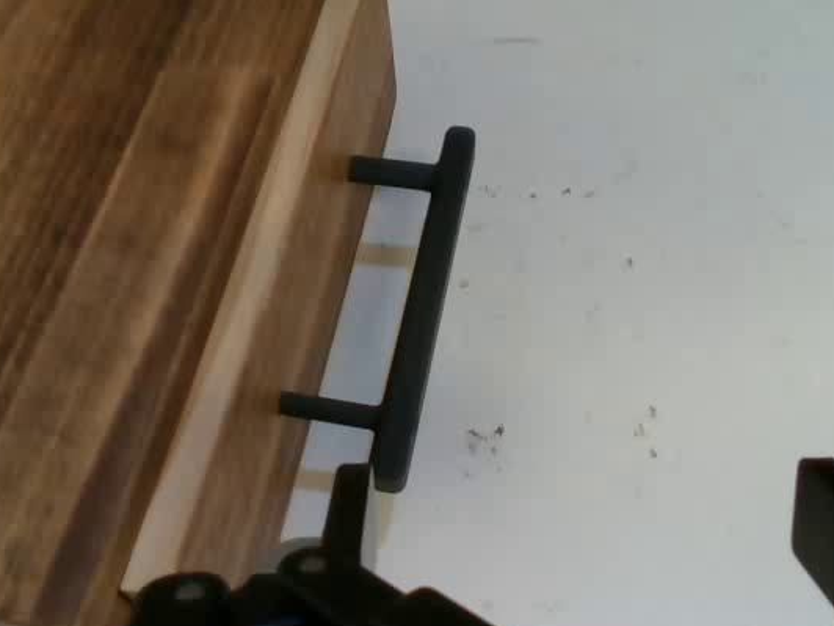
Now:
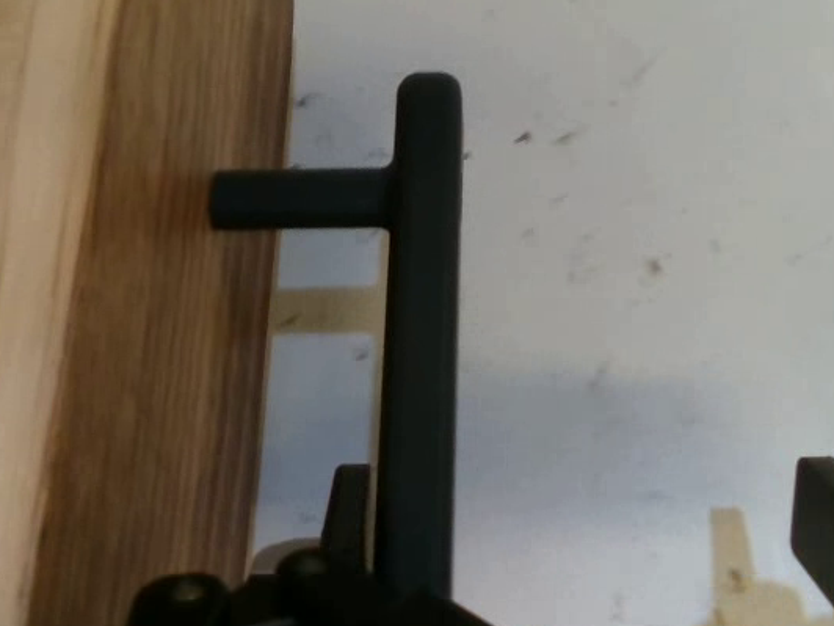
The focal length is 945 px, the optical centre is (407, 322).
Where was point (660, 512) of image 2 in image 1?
[615, 377]
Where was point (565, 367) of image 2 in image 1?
[575, 304]
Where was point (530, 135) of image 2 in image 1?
[570, 190]
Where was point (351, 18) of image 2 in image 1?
[481, 118]
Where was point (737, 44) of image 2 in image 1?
[692, 161]
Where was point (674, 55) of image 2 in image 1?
[658, 162]
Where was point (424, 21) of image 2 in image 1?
[521, 126]
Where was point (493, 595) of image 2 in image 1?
[520, 405]
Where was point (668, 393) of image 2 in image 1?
[628, 322]
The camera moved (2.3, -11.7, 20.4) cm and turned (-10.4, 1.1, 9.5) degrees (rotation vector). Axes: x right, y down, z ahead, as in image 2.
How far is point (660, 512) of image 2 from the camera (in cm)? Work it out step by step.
In image 1: (615, 377)
Lens distortion: small
With the camera's turn undone = (615, 377) rotated by (10.4, -1.1, -9.5) degrees = (590, 172)
Disparity in y = 172 - 512 = -340 px
Pixels from centre = 172 - 322 = -150 px
Depth = (focal length × move down - pixels from centre × move ahead) / disparity = (945 × (-11.7) - (-150) × 20.4) / (-340) = (-11056.5 - (-3060)) / (-340) = -7996.5 / (-340) = 23.5 cm
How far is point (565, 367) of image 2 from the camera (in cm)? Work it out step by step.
In image 1: (575, 304)
Lens distortion: small
With the camera's turn undone = (575, 304) rotated by (10.4, -1.1, -9.5) degrees = (540, 104)
Disparity in y = 104 - 367 = -263 px
Pixels from centre = 104 - 322 = -218 px
Depth = (focal length × move down - pixels from centre × move ahead) / disparity = (945 × (-11.7) - (-218) × 20.4) / (-263) = (-11056.5 - (-4447.2)) / (-263) = -6609.3 / (-263) = 25.1 cm
